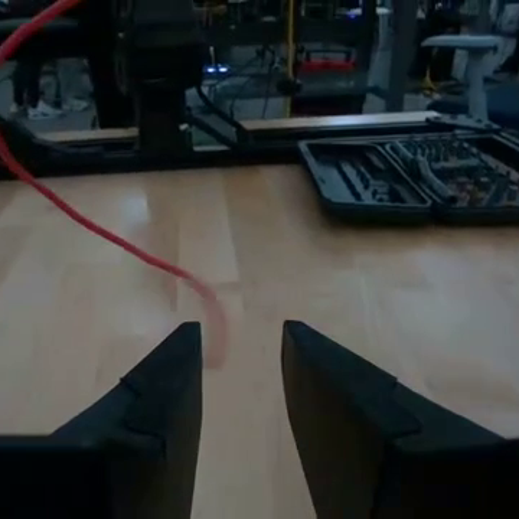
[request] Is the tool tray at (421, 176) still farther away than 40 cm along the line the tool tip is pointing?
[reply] No
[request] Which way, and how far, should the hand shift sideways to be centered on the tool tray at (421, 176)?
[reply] Right 19.0 cm
